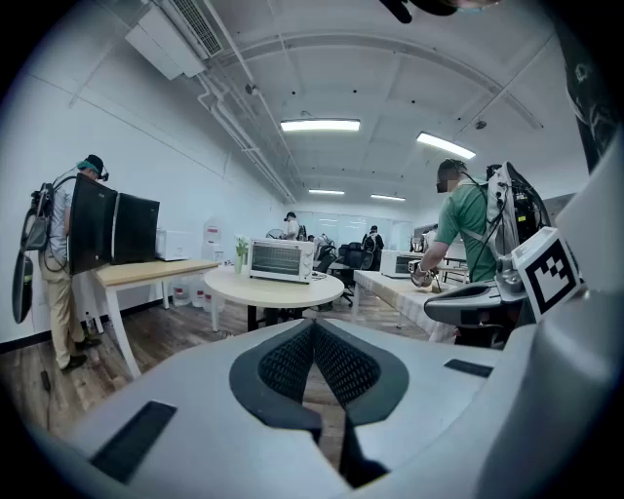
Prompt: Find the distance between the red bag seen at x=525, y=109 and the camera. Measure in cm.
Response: not in the image

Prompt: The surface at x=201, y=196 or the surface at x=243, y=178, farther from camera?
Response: the surface at x=243, y=178

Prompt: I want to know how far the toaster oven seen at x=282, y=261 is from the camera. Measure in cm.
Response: 100 centimetres

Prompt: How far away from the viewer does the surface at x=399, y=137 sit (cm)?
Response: 321 centimetres

